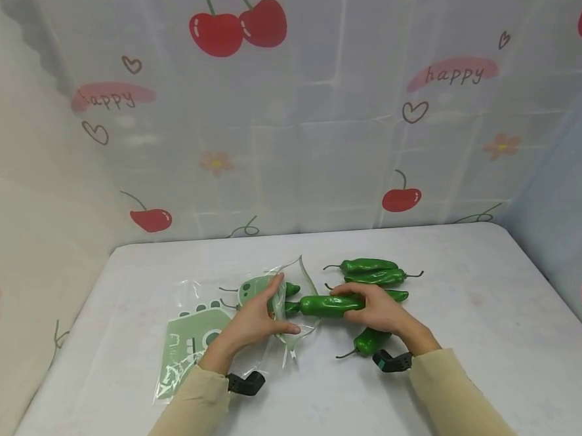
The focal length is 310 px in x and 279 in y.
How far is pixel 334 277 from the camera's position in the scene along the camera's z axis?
26.88 inches

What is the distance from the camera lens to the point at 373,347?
549mm

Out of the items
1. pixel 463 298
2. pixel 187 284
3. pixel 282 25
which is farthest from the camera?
pixel 187 284

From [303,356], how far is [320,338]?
4.9cm

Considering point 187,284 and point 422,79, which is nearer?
point 422,79

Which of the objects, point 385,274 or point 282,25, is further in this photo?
point 385,274

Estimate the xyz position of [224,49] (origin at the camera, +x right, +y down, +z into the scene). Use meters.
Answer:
(-0.105, -0.297, 0.501)

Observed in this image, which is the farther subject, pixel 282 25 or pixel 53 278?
pixel 53 278

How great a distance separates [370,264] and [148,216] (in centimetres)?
53.7

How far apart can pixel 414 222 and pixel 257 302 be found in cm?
49.4

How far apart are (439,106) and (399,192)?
8.95 inches

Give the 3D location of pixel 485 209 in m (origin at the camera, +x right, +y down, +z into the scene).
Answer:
(0.490, -0.023, 0.770)

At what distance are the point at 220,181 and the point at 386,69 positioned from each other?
0.411 metres

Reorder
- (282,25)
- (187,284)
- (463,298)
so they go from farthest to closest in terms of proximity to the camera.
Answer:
(187,284) → (463,298) → (282,25)

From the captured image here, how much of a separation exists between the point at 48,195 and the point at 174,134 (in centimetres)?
29.2

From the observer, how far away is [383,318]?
0.496 meters

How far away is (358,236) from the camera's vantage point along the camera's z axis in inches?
32.61

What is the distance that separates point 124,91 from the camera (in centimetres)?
54.0

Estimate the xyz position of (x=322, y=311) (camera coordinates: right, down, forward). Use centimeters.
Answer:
(5.8, 19.3, 57.6)

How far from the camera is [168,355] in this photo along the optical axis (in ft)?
1.914

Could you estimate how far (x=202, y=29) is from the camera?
0.482 m

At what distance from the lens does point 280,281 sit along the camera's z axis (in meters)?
0.599

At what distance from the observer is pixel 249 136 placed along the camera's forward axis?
62.6cm
